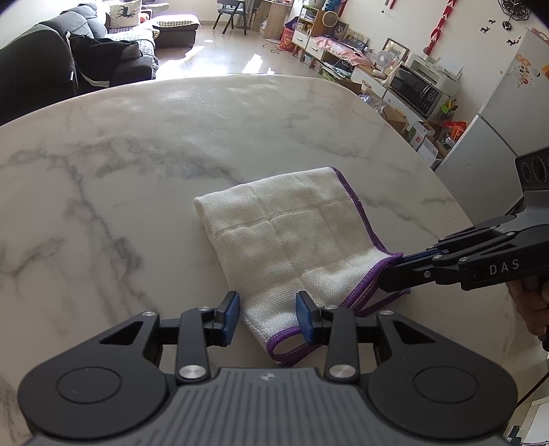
Query: How far does the spot at 440,278 lie from the point of view of this shot in centimetres? Leave out the unit.
Result: 13.8
Query: What's farther from the viewpoint: the spot at 288,333 or the spot at 110,127?
Result: spot at 110,127
Query: Camera distance of the spot at 464,190 in centimetres? Leave out the unit.
Result: 121.7
Query: Distance between the spot at 464,190 and the spot at 219,216 please
Report lengths in centimetres. Leave out the unit.
Result: 165.2
Query: Let me know the depth of the spot at 93,300. Report lengths in centimetres. Leave out the unit.
Result: 14.9
Query: Which sits in front relative to the camera, the spot at 300,91 or the spot at 219,216?
Result: spot at 219,216
Query: Length of the straight line joining the spot at 288,333 and the spot at 440,278 in centimetres? Leave out the unit.
Result: 10.6
